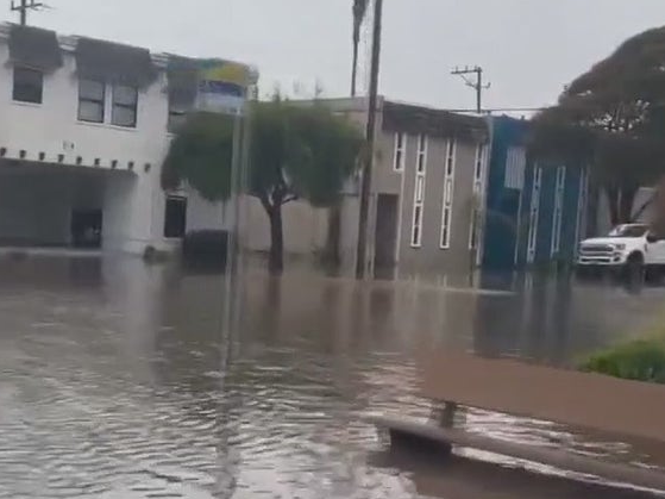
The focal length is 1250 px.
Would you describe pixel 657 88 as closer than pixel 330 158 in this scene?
Yes

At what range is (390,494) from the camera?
7.56 meters

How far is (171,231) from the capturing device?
124 feet

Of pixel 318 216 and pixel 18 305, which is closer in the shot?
pixel 18 305

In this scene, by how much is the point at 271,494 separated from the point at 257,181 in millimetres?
26921

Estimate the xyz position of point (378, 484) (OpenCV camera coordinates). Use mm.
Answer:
(291, 1469, 7835)

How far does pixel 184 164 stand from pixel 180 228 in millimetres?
2260

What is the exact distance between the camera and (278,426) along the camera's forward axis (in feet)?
31.3

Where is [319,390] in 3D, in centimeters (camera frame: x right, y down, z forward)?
(-12, 130, 1159)

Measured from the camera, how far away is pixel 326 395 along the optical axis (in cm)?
1126

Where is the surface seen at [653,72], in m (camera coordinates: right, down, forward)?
(5.36, -2.96, 20.96)

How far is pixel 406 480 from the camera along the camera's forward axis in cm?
800

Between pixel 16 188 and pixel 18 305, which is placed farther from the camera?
pixel 16 188

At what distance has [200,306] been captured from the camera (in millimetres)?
20220

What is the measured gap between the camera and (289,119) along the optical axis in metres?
34.0

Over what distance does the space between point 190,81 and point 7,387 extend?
90.7ft

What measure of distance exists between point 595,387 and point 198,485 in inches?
98.0

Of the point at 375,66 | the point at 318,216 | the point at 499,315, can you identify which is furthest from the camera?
the point at 318,216

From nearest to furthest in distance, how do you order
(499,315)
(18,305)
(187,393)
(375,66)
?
(187,393), (18,305), (499,315), (375,66)

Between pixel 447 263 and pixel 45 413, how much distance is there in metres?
30.1

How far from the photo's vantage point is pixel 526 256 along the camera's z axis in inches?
1483

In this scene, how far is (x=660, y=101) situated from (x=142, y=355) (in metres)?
11.4

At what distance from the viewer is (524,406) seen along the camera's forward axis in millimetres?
7955
